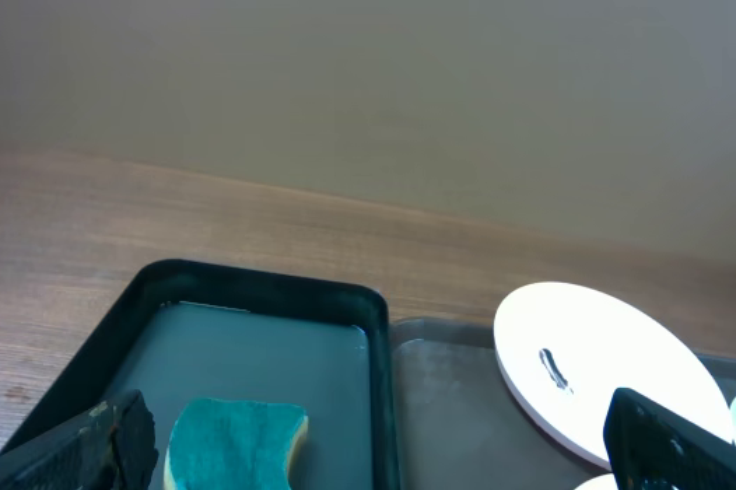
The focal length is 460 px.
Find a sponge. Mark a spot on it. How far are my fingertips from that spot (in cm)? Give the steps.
Where the fingertips would meet: pixel (374, 413), depth ≈ 9.5 cm
Sponge: pixel (237, 438), depth ≈ 23.8 cm
Ahead = object depth − fingertip depth = 23.8 − 9.5 = 14.3 cm
Right of the fingertips ≈ -7.4 cm
Down from the fingertips ≈ 6.4 cm
Distance = √(ahead² + right² + down²) = √(14.3² + (-7.4)² + 6.4²) = 17.3 cm
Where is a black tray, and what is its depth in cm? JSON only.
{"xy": [216, 331], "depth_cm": 34.7}
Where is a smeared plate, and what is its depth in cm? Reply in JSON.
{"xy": [582, 347], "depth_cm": 39.7}
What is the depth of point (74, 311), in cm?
34.1
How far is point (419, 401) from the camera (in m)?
0.327
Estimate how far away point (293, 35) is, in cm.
52.7
